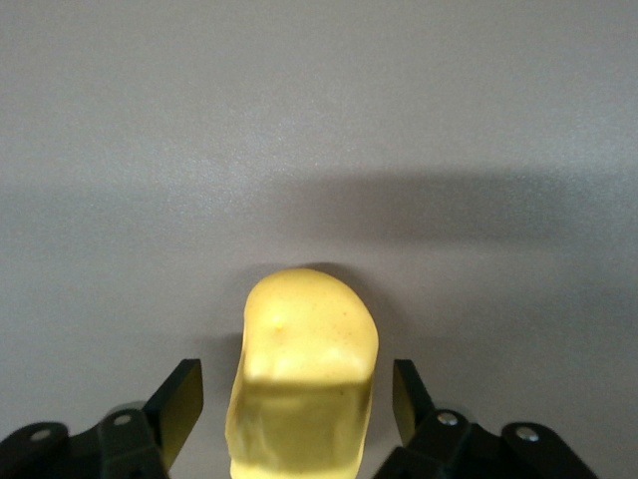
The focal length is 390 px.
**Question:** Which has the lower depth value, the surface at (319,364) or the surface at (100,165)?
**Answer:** The surface at (319,364) sits closer.

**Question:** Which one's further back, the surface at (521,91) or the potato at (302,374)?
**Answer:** Probably the surface at (521,91).

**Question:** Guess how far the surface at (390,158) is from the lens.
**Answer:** It's 6.2 inches away.

